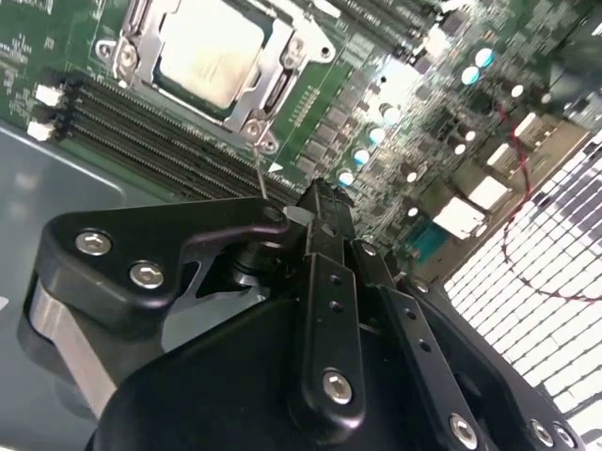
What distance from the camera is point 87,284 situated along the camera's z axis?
6.4cm

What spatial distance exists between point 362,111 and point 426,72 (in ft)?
0.118

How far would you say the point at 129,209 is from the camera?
0.083 m

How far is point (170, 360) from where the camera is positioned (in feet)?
0.201

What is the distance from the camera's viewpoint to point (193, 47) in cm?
17.5

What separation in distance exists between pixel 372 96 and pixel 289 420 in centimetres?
16.8

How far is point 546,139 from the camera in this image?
0.183m

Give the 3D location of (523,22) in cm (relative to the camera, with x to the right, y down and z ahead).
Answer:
(10.6, -9.5, 17.4)

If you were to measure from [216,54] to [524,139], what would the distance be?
157 mm

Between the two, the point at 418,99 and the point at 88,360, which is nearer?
the point at 88,360

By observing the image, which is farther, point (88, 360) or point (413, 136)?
point (413, 136)

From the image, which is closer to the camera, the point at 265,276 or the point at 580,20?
the point at 265,276

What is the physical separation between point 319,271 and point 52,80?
16.9 cm

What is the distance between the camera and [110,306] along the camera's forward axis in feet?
0.213

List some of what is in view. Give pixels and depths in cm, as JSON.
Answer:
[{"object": "green circuit board", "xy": [28, 38], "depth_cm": 18.2}, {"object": "silver cpu cover", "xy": [279, 80], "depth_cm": 18.4}, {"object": "thin lever", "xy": [262, 185], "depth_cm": 21.3}]

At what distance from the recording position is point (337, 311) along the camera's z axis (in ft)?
0.270

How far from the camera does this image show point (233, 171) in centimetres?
21.3

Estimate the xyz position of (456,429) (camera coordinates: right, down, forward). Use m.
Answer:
(0.027, 0.035, 0.063)
